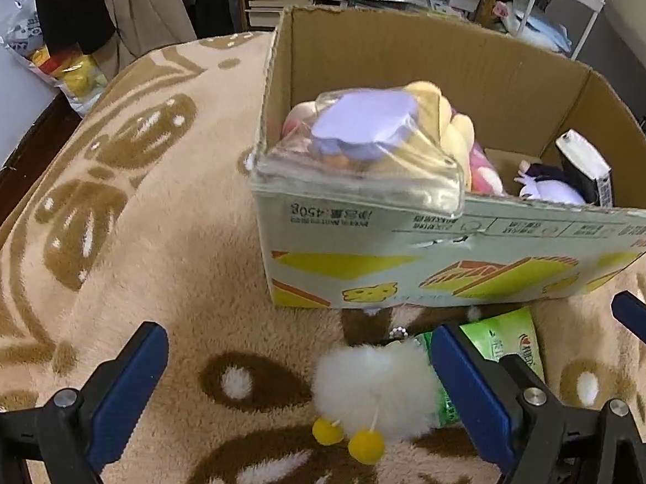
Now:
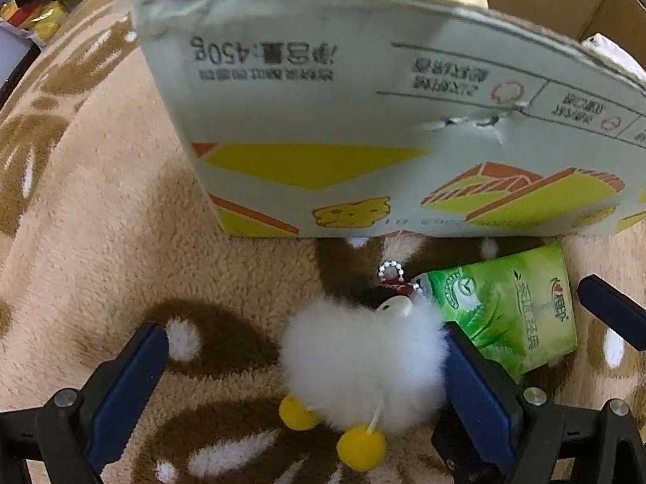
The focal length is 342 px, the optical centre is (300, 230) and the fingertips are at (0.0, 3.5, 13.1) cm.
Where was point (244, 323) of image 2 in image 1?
[287, 371]
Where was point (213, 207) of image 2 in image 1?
[271, 287]
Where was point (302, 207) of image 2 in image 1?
[335, 289]
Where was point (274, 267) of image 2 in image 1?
[310, 330]
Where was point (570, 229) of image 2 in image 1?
[541, 294]
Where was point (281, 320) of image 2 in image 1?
[314, 368]
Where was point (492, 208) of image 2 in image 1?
[471, 286]
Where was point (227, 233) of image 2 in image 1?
[274, 304]
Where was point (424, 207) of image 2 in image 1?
[421, 288]
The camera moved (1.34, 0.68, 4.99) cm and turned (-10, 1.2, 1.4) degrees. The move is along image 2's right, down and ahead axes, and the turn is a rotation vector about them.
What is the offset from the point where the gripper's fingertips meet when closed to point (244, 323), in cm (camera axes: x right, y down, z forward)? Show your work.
Match in image 1: (287, 371)
Lens distortion: small
With the camera's turn undone = (287, 371) rotated by (10, -1.2, -1.4) degrees = (283, 306)
Disparity in x = 283 − 244 = 39 px
Pixels from centre = 283 − 300 = -17 px
Depth = (focal length × move right − pixels from centre × move ahead) ÷ disparity = (342 × 1.34 − (-17) × 4.99) ÷ 39 = (458.28 − (-84.83)) ÷ 39 = 543.11 ÷ 39 = 13.9 cm
Right of the camera = (x − centre x) × depth ÷ focal length = (244 − 300) × 13.9 ÷ 342 = -2.3 cm
Down from the camera = (y − centre y) × depth ÷ focal length = (323 − 230) × 13.9 ÷ 342 = 3.8 cm
From the fingertips = (right, down, depth) − fingertips = (-2.3, 3.8, 13.9) − (0.0, 3.5, 13.1) = (-2.3, 0.3, 0.8) cm
Would closing now pinch that exact spot? maybe
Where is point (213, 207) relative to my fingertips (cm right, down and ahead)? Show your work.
Match in image 1: (271, 287)
Lens distortion: small
With the camera's turn undone = (271, 287) rotated by (10, -1.2, -1.4) degrees = (265, 228)
Disparity in x = 265 − 213 = 52 px
Pixels from centre = 265 − 300 = -35 px
Depth = (focal length × move right − pixels from centre × move ahead) ÷ disparity = (342 × 1.34 − (-35) × 4.99) ÷ 52 = (458.28 − (-174.65)) ÷ 52 = 632.93 ÷ 52 = 12.2 cm
Right of the camera = (x − centre x) × depth ÷ focal length = (213 − 300) × 12.2 ÷ 342 = -3.1 cm
Down from the camera = (y − centre y) × depth ÷ focal length = (207 − 230) × 12.2 ÷ 342 = -0.8 cm
From the fingertips = (right, down, depth) − fingertips = (-3.1, -0.8, 12.2) − (0.0, 3.5, 13.1) = (-3.1, -4.3, -0.9) cm
Would closing now pinch that exact spot? no
